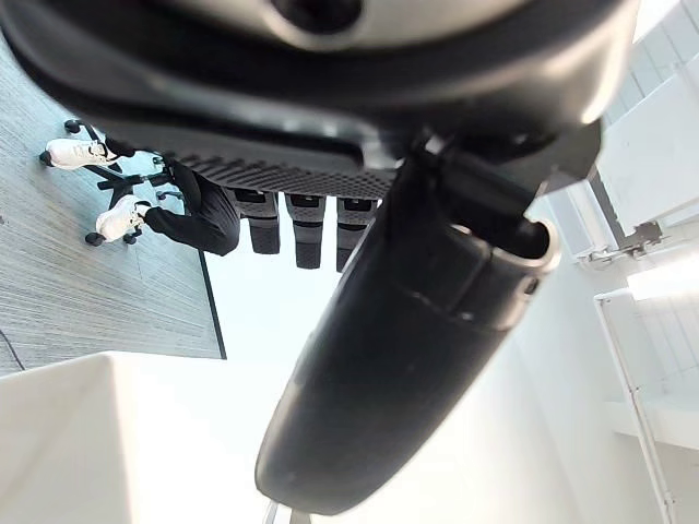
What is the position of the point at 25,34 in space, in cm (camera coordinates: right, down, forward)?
(-4.3, -3.1, 4.0)

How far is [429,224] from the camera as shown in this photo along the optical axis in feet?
0.179

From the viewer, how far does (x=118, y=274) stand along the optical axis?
162.7cm

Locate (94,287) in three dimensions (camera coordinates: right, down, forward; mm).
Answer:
(-1144, 54, 1401)

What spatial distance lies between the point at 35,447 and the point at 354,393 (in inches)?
6.84

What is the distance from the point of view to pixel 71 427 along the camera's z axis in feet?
0.497

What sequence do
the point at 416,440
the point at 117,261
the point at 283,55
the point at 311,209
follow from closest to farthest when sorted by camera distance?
the point at 283,55 < the point at 416,440 < the point at 311,209 < the point at 117,261

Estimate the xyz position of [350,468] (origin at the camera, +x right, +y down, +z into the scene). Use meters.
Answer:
(-0.003, 0.042, 0.072)

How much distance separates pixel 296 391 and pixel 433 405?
0.096 ft

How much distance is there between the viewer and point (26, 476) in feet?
0.459

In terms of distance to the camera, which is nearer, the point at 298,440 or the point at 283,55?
the point at 283,55

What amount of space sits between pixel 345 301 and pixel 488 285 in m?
0.026

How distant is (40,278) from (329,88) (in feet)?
5.045

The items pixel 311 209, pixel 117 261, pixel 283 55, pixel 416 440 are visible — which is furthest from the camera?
pixel 117 261

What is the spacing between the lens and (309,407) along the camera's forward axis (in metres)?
0.070

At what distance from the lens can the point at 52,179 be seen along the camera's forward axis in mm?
1346

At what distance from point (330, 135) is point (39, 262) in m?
1.562

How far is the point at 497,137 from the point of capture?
0.051 m

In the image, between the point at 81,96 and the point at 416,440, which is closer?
the point at 81,96

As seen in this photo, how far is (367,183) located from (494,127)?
3.3 centimetres

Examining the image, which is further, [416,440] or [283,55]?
[416,440]

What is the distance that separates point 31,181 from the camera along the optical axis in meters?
1.213

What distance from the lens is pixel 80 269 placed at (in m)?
1.347
